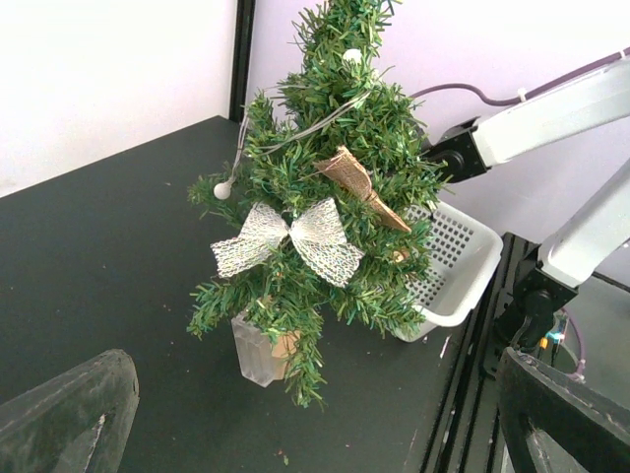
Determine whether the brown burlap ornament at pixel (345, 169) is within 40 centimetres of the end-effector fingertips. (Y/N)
Y.
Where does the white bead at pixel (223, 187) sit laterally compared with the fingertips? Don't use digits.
Nine centimetres to the left.
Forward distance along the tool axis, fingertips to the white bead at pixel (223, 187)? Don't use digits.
Twenty-seven centimetres.
